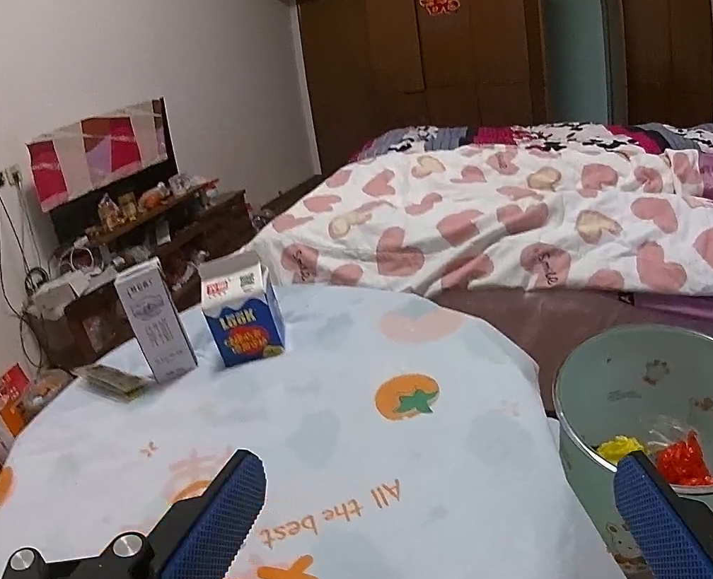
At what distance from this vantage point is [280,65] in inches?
146.25

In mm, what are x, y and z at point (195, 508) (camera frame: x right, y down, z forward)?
(-37, 45, 81)

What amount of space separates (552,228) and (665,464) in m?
0.62

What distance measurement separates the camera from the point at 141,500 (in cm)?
30.9

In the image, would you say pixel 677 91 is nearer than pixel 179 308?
No

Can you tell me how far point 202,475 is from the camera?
1.073 feet

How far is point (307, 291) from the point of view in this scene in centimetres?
57.9

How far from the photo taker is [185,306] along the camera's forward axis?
2219 mm

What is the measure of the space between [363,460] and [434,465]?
5.5 centimetres

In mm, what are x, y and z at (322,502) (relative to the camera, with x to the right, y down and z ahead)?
(-29, 147, 280)

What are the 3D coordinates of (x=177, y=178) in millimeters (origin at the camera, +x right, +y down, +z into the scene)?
(-999, -617, 2219)

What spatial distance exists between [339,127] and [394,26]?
4.240 feet

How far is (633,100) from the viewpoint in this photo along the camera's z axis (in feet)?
8.32

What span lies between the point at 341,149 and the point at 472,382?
4.16m

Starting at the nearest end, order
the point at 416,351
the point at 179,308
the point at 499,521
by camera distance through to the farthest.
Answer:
the point at 499,521 → the point at 416,351 → the point at 179,308

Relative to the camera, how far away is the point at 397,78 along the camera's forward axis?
10.565ft

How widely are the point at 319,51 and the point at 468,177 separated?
343.6 cm

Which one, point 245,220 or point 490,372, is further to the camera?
point 245,220

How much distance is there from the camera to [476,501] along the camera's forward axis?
0.802ft

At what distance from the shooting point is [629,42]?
7.741 feet

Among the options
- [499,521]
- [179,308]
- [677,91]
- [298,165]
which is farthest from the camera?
[298,165]

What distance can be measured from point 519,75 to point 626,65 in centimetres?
80.9
